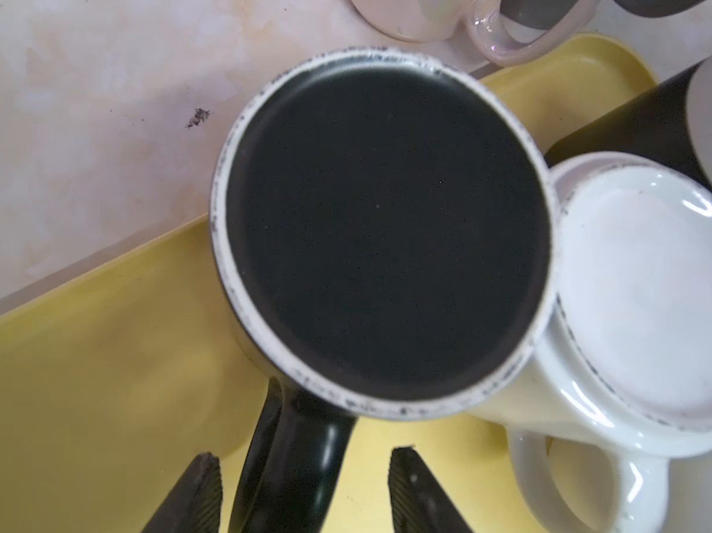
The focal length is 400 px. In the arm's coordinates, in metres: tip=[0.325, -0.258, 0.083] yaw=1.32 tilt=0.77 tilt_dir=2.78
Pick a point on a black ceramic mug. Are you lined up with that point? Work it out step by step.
Black ceramic mug: pixel (384, 205)
Spot straight below the gripper: (299, 482)
Offset right in the picture: about 0.016 m
Offset up in the picture: about 0.056 m
Picture right, in the arm's axes = (cos(yaw), sin(yaw)) = (cos(1.32), sin(1.32)) = (0.248, 0.969)
Picture up, in the arm's axes = (-sin(yaw), cos(yaw)) = (-0.969, 0.248)
Move = offset right * picture right + offset up * picture up = 0.016 * (0.248, 0.969) + 0.056 * (-0.969, 0.248) = (-0.050, 0.029) m
Goal = tip + move = (0.325, -0.258) + (-0.050, 0.029) = (0.275, -0.229) m
Length of the move = sqrt((-0.050)^2 + 0.029^2) = 0.058 m
Lined up (within 0.02 m)? 0.058 >= 0.02, so no
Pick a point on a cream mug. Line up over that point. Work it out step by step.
Cream mug: pixel (646, 377)
Spot straight below the gripper: (299, 482)
Offset right in the picture: about 0.092 m
Offset up in the picture: about 0.021 m
Picture right, in the arm's axes = (cos(yaw), sin(yaw)) = (cos(1.32), sin(1.32)) = (0.248, 0.969)
Picture up, in the arm's axes = (-sin(yaw), cos(yaw)) = (-0.969, 0.248)
Move = offset right * picture right + offset up * picture up = 0.092 * (0.248, 0.969) + 0.021 * (-0.969, 0.248) = (0.002, 0.094) m
Goal = tip + move = (0.325, -0.258) + (0.002, 0.094) = (0.327, -0.164) m
Length of the move = sqrt(0.002^2 + 0.094^2) = 0.094 m
Lined up before the move (within 0.02 m)? 0.094 >= 0.02, so no
